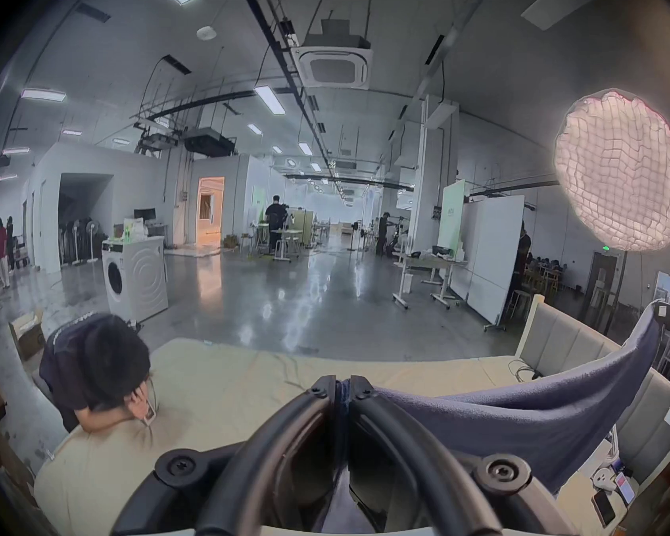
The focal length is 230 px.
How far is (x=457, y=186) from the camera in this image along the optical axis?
3.610m

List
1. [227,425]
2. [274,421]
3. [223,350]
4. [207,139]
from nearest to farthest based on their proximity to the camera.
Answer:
1. [274,421]
2. [227,425]
3. [223,350]
4. [207,139]

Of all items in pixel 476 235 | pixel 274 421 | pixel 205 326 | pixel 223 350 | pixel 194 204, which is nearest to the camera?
pixel 274 421

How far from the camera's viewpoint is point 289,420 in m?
0.067

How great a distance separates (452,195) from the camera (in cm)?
382.0

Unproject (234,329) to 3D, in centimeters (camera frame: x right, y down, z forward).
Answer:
(-101.9, 59.9, 207.2)

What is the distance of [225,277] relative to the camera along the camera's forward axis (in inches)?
149.85

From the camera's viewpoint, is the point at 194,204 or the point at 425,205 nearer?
the point at 425,205

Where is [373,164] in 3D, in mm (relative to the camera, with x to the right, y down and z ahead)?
(1275, -3629, 7251)

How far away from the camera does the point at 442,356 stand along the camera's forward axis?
185.6 centimetres

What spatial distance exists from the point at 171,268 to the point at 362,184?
230.68 inches

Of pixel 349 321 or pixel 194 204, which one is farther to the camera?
pixel 194 204

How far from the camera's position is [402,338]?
2196 millimetres

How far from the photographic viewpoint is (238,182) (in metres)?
6.297

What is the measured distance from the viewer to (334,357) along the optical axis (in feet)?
5.914

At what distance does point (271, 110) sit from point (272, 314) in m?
4.182

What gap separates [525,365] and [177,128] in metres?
8.386

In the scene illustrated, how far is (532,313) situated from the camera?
3.043ft

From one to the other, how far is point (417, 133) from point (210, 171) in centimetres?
658.5

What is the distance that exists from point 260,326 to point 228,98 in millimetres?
4675

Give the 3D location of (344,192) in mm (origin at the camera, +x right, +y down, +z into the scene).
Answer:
(301, -2460, 7052)

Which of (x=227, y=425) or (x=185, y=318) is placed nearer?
(x=227, y=425)

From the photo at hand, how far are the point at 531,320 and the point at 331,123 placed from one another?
747.2 cm
